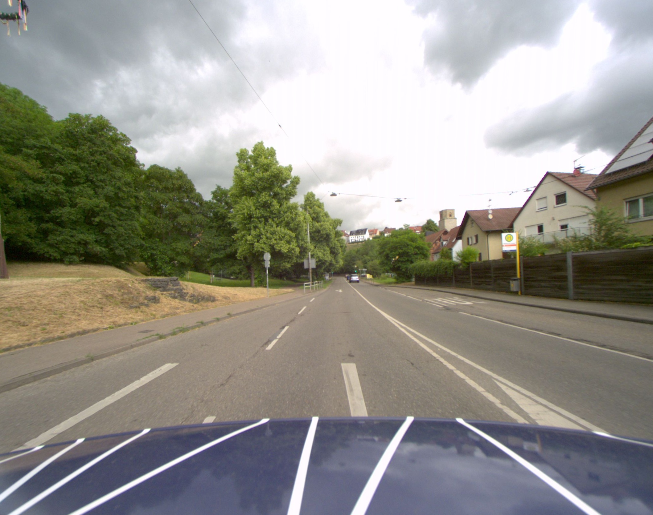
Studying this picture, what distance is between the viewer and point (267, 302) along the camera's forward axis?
55.9 ft

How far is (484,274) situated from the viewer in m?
19.6

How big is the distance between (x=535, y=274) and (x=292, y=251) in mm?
18229

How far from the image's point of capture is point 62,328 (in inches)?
285

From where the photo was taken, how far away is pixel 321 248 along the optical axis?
44147mm

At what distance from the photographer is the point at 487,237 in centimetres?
3733

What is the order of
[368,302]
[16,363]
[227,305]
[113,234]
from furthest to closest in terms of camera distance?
1. [113,234]
2. [368,302]
3. [227,305]
4. [16,363]

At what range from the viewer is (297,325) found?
384 inches

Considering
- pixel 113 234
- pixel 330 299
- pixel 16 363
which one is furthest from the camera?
pixel 113 234

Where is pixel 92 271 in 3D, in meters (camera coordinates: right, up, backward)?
(-19.59, -1.23, -22.65)

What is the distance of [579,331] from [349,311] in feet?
26.6

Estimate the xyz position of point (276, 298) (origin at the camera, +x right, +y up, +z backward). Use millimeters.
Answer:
(-3651, -2986, -20007)

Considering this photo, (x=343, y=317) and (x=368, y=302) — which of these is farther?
(x=368, y=302)

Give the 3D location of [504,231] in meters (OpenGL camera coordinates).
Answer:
(22.70, 3.25, -37.23)

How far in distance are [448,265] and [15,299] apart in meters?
26.0

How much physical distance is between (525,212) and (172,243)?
46.4 meters

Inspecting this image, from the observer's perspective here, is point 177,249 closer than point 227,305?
No

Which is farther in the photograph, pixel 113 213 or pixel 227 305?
pixel 113 213

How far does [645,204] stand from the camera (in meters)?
17.5

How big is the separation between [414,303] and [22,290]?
17.1 meters

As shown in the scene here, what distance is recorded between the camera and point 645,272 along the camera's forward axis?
10.2m

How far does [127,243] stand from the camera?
27.8 m

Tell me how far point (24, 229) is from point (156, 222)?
17.5m
